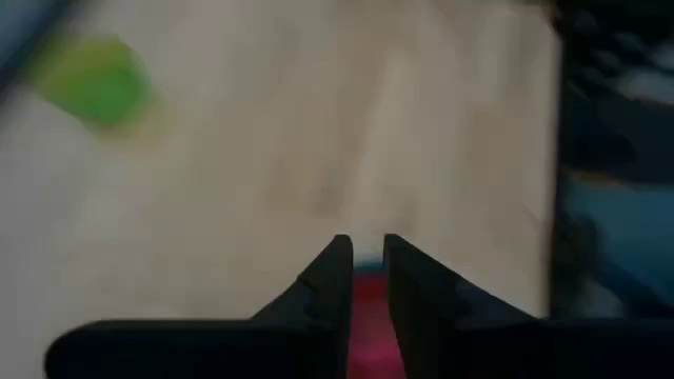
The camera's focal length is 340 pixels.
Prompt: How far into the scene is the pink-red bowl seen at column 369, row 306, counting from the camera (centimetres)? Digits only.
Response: 37

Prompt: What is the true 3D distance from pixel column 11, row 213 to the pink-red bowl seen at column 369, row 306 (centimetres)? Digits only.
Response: 43

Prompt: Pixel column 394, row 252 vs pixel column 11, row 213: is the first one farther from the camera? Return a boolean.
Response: false

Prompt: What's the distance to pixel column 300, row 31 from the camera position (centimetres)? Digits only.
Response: 52

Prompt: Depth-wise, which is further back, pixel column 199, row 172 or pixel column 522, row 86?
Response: pixel column 522, row 86

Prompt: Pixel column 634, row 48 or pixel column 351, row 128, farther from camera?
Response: pixel column 634, row 48

